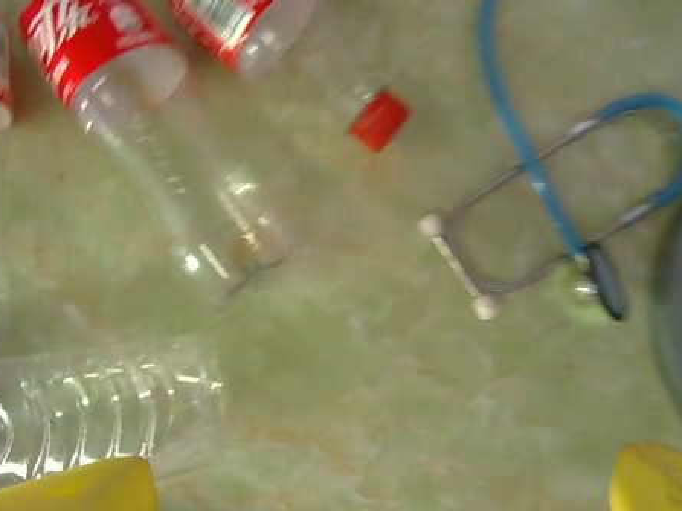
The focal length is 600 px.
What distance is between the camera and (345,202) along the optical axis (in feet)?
1.08

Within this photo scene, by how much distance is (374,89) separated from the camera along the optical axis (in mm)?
339

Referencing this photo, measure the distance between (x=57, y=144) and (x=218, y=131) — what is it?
0.08 meters

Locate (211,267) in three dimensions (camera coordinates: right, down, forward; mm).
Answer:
(-68, 6, 317)

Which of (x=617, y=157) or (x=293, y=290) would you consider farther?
(x=617, y=157)

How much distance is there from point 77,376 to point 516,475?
0.757ft

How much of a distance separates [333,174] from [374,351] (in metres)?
0.10

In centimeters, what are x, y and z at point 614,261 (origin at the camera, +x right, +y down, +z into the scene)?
(15.8, 0.4, 33.5)

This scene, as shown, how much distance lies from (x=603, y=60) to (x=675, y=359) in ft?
0.60

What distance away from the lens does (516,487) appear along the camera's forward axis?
31.1 centimetres

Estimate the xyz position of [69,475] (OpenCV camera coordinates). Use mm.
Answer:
(-39, 31, 87)

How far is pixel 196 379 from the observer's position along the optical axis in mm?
307

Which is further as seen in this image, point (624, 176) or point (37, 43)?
point (624, 176)

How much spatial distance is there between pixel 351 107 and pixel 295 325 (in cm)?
12.6

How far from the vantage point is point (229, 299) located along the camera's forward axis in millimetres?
315

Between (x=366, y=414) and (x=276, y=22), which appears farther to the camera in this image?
(x=366, y=414)

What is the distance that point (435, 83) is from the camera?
344 millimetres

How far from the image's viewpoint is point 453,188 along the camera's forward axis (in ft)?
1.10

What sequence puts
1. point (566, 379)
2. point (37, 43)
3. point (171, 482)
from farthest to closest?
point (566, 379), point (171, 482), point (37, 43)

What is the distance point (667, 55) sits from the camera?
361mm

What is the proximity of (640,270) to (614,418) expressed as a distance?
0.282ft

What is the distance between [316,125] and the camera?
13.12 inches

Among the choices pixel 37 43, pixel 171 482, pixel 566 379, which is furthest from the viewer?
pixel 566 379
